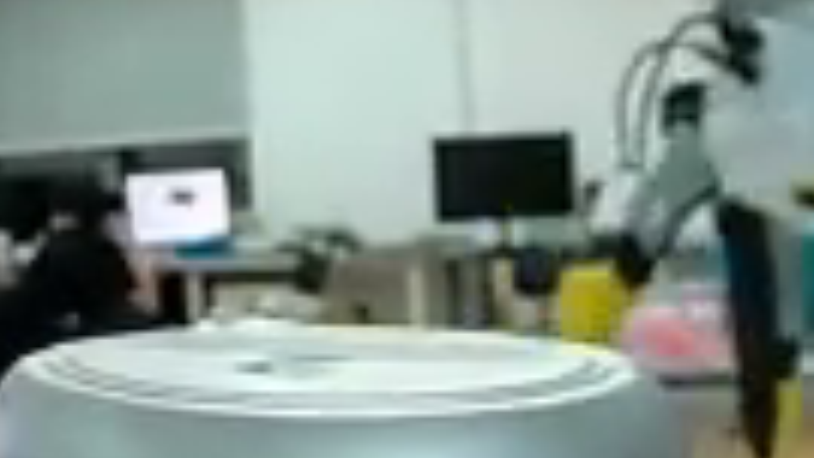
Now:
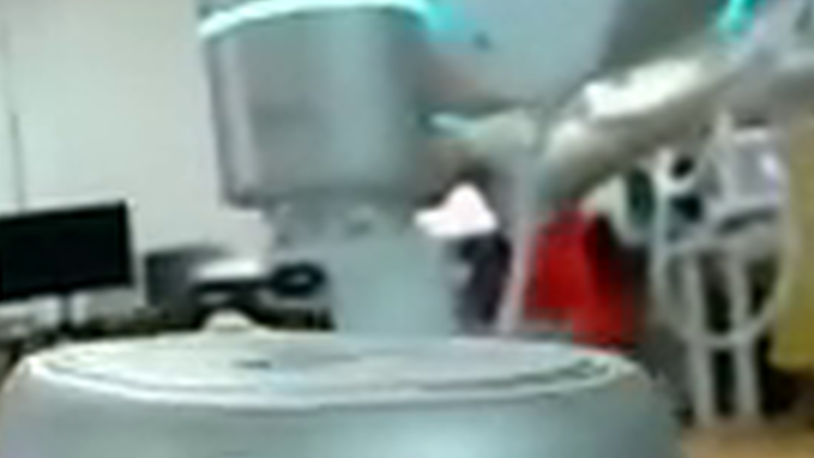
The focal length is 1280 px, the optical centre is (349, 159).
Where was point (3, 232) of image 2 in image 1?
[448, 153]
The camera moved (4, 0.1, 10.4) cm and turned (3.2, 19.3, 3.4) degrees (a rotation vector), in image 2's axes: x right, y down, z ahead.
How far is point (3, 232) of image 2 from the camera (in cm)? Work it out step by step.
Match in image 1: (448, 153)
Lens distortion: too large to triangulate
Depth: about 446.6 cm
